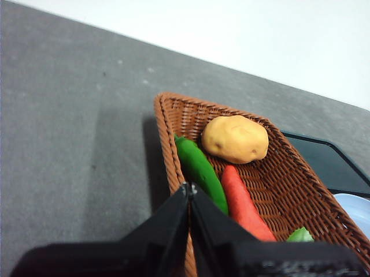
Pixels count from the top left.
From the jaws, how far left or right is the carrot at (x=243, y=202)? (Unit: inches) right 2.1 inches
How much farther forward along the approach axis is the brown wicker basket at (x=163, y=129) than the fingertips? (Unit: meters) about 0.160 meters
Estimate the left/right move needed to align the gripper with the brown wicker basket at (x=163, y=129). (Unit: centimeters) left 2.9 centimeters
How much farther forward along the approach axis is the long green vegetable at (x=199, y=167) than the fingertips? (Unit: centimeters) about 15.3 centimeters
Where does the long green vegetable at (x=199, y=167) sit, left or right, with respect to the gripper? right
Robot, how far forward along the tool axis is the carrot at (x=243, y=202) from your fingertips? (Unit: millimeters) about 121 millimeters
